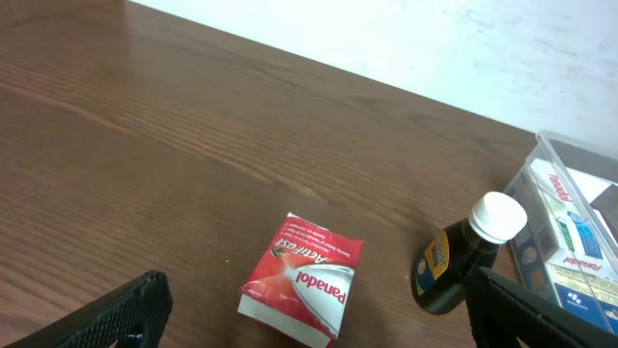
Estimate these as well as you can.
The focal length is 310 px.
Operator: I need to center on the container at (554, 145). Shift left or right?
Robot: right
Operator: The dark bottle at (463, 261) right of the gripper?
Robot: yes
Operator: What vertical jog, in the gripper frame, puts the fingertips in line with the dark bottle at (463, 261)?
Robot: down: 8.1 centimeters
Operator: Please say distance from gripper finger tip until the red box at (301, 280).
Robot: 13.4 centimeters
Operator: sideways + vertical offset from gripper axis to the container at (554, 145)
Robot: right: 27.3 centimeters; down: 5.2 centimeters
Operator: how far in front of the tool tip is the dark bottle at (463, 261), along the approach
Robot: 10.2 centimeters
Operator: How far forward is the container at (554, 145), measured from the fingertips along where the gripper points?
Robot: 25.8 centimeters
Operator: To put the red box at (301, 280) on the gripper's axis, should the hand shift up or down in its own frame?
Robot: down
